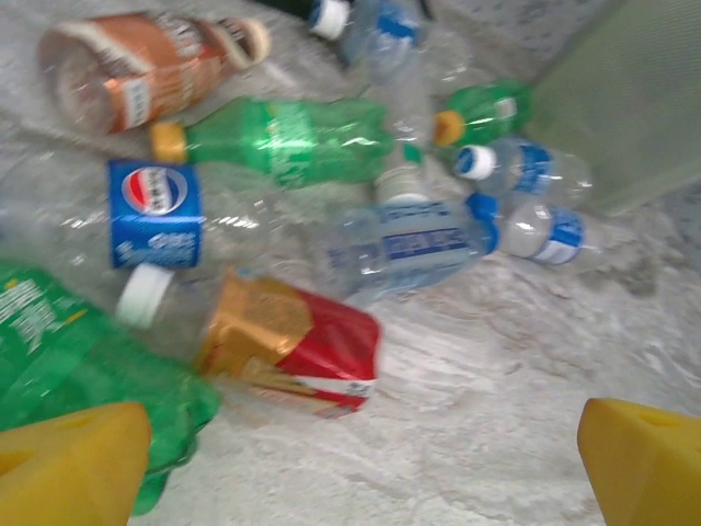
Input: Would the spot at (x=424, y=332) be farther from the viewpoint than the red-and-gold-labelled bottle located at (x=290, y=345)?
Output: Yes.
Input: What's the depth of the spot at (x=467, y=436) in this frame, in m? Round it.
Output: Around 0.31 m.
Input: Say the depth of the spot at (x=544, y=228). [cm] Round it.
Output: Around 38 cm.
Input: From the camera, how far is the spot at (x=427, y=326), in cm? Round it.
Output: Around 33 cm.
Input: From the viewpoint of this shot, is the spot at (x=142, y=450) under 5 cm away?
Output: No.
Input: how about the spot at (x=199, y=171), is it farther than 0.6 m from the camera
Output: No.
